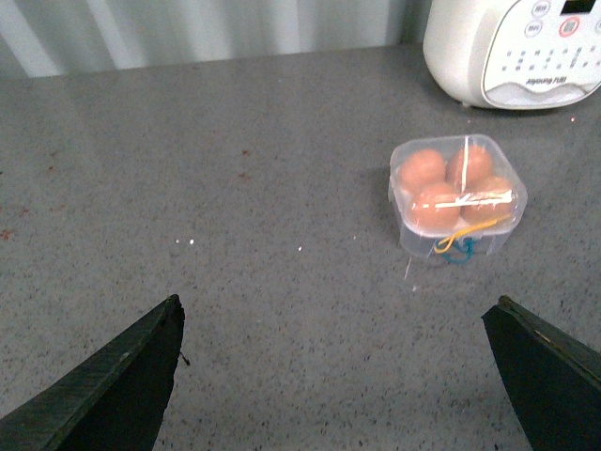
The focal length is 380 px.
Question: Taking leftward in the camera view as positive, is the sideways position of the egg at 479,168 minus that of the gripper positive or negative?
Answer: negative

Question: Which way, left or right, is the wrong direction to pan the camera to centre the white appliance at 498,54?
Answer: left

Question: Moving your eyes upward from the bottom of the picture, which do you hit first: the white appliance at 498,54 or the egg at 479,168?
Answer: the egg

